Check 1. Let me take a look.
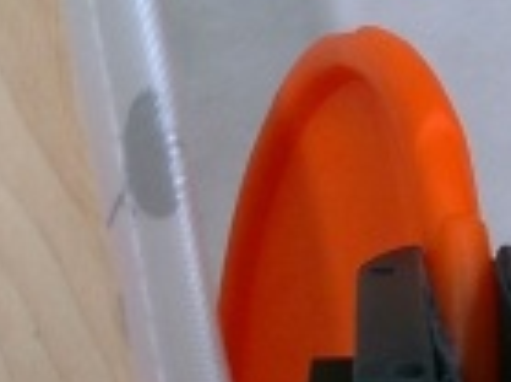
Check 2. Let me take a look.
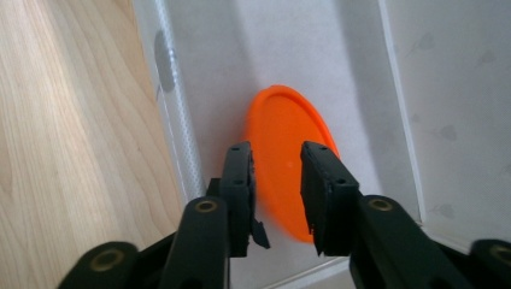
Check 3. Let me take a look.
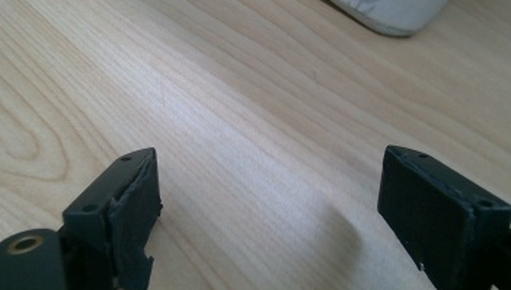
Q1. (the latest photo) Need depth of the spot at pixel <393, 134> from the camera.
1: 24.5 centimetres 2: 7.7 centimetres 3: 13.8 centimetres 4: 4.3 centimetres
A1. 3

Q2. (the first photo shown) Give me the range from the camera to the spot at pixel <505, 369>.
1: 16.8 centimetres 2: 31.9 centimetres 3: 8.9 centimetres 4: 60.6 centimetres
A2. 3

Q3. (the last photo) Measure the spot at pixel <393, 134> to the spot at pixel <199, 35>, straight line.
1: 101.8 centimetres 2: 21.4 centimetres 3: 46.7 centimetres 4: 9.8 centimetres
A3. 4

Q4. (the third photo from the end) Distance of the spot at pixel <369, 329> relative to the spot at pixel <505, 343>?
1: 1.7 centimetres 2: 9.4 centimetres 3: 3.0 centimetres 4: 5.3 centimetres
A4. 1

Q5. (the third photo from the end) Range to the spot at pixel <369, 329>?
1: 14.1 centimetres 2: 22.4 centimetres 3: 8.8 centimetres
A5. 3

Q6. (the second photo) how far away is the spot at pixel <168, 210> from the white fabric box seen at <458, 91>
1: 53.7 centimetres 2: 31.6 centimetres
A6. 2

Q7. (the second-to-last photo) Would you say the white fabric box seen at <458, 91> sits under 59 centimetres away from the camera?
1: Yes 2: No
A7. 1

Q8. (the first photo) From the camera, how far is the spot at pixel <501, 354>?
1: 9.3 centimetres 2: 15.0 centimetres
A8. 1

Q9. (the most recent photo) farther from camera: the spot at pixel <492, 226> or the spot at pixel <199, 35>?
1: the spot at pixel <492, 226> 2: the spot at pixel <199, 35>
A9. 2

